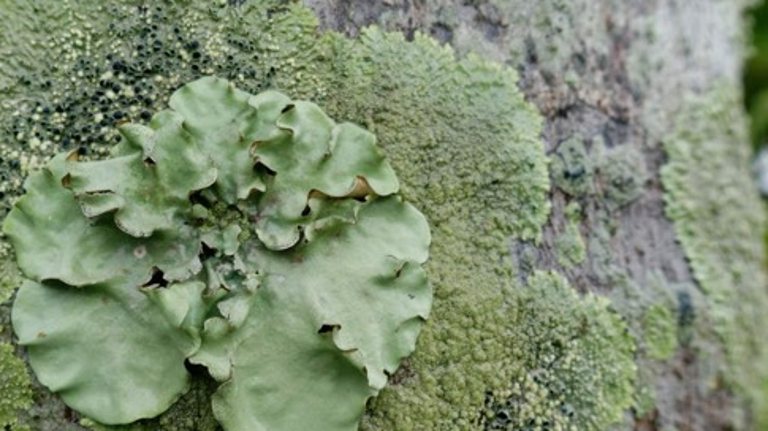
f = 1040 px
[request] Guess how far the small lichen rosette at pixel <224, 271> is from the lens.
[reply] approximately 15.1 cm
